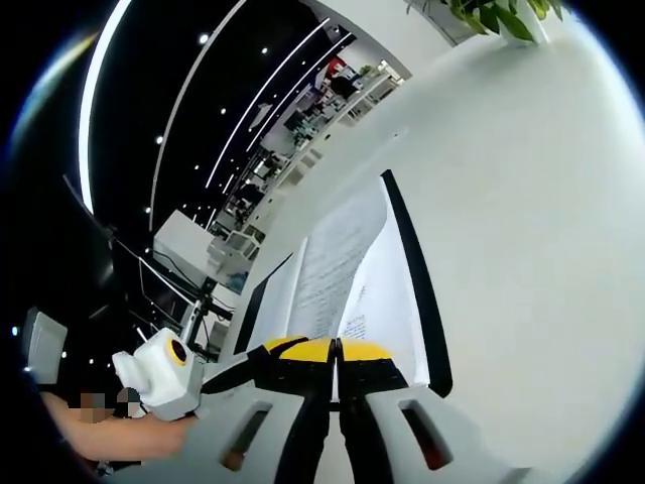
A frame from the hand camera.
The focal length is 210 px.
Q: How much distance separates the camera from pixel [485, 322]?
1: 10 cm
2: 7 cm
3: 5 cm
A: 1
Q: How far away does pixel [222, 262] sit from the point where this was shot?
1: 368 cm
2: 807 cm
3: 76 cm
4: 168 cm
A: 1
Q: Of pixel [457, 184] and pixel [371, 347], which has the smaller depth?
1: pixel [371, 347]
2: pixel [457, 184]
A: 1
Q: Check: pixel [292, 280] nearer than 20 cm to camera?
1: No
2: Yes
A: 1
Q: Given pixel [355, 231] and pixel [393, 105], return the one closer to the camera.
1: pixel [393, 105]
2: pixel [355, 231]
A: 2
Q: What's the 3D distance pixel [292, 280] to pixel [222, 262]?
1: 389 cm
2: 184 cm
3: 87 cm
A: 1
